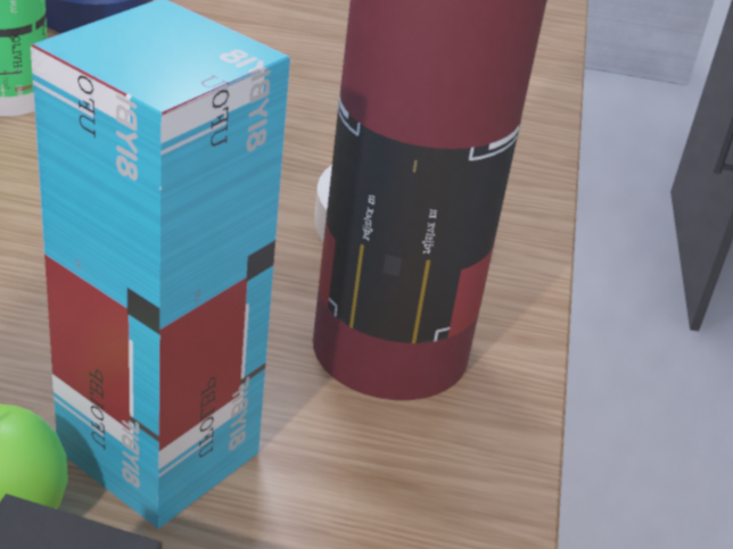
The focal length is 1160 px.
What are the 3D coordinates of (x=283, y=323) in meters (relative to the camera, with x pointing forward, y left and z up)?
(0.656, 0.047, -0.028)

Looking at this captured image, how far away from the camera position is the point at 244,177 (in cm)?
45.6

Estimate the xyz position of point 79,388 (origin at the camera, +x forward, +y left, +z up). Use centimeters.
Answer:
(51.7, 12.9, -5.1)

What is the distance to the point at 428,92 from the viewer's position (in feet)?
1.664

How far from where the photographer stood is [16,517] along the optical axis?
40.7 cm

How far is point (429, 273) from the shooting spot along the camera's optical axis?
56.6 cm

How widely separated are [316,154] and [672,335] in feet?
3.549

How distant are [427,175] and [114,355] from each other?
16.3cm

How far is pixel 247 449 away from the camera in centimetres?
56.1

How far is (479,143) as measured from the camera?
528 millimetres

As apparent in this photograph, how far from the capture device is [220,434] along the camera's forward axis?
1.747 ft

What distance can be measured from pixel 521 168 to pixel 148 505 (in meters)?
0.409

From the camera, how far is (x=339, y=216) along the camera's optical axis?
0.571m

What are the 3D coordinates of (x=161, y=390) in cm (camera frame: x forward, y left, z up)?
(47.6, 8.5, -4.8)

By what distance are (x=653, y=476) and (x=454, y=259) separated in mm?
1037

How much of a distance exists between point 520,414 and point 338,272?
12.6 cm

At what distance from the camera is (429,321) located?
58.5cm

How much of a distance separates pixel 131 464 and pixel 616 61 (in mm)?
2101
